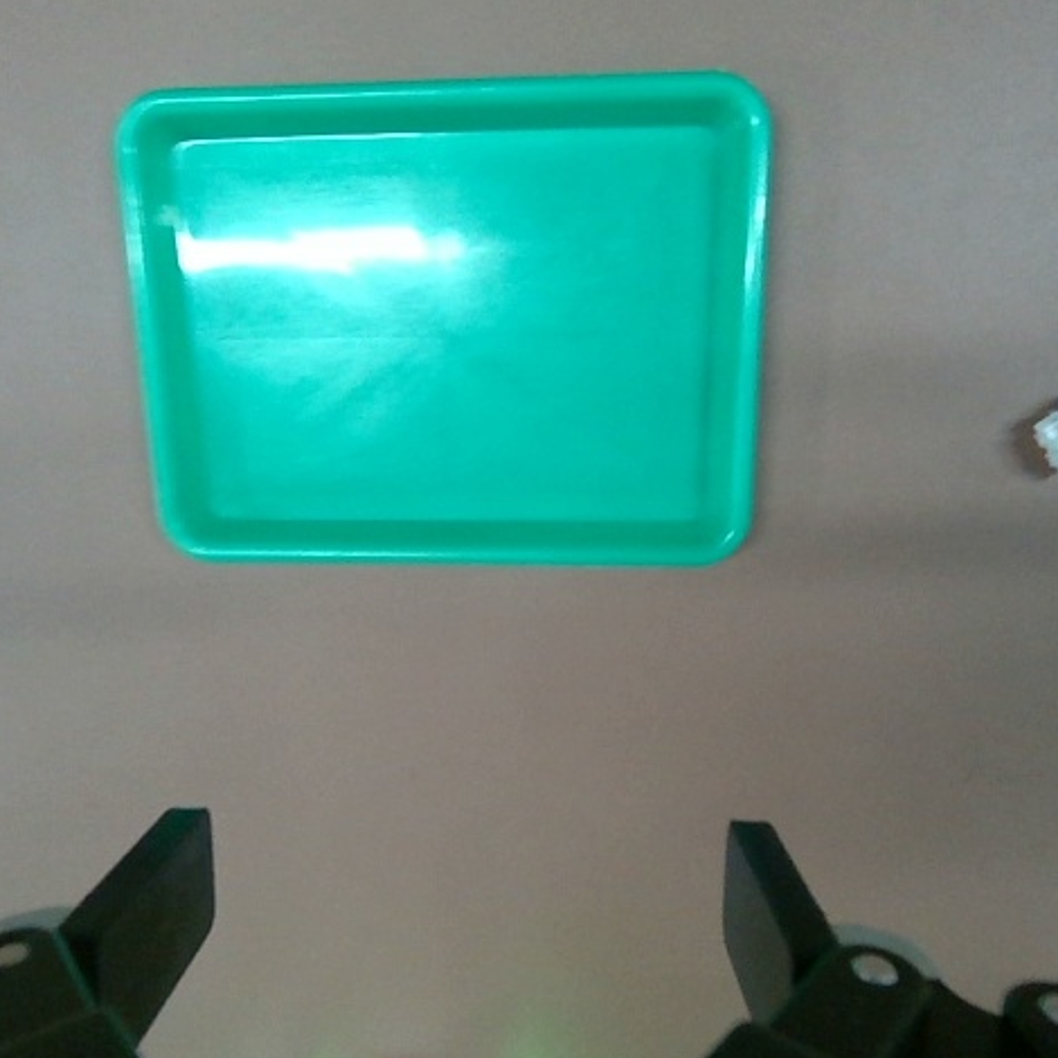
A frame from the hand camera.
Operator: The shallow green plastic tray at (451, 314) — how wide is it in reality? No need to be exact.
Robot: 34 cm
